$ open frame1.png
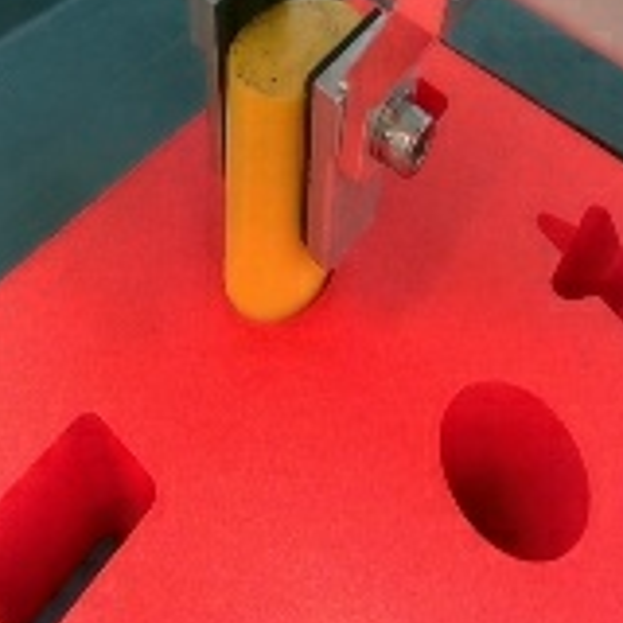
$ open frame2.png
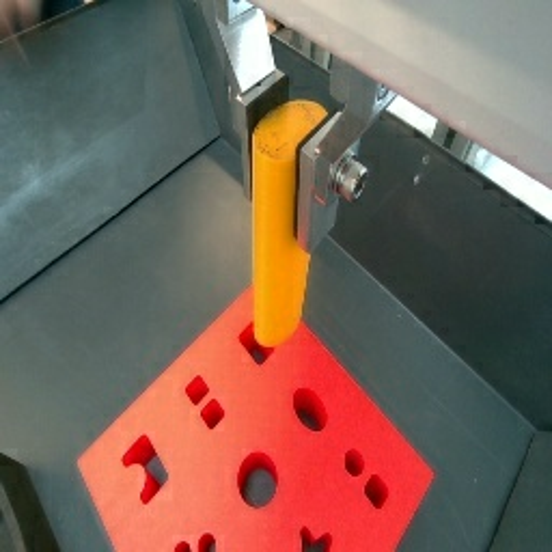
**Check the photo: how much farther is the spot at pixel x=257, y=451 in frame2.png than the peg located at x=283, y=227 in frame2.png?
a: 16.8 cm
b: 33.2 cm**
a

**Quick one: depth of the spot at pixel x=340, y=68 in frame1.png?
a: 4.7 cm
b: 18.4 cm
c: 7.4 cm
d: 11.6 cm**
d

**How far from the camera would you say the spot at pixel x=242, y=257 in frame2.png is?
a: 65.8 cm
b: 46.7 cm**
b

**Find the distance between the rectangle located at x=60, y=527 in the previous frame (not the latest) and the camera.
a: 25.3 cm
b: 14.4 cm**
b

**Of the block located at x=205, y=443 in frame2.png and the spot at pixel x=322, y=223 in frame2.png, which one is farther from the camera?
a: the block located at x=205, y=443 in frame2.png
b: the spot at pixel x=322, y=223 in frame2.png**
a

